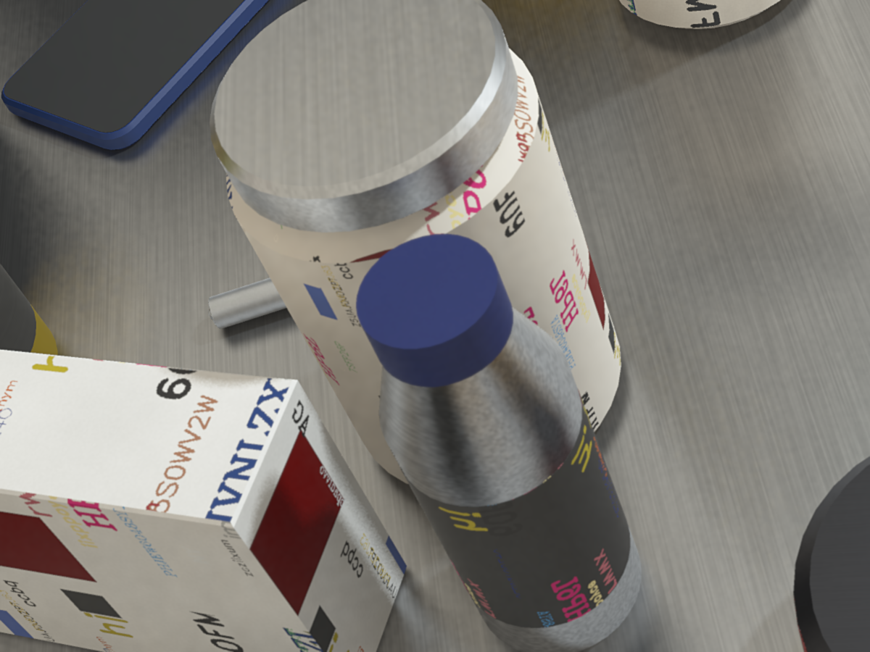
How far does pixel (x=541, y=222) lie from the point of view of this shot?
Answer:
About 37.8 cm.
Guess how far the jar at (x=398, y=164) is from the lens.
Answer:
About 34.6 cm.
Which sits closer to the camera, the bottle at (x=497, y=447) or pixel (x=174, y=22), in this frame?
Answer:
The bottle at (x=497, y=447).
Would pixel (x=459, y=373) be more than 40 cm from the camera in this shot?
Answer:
Nope.
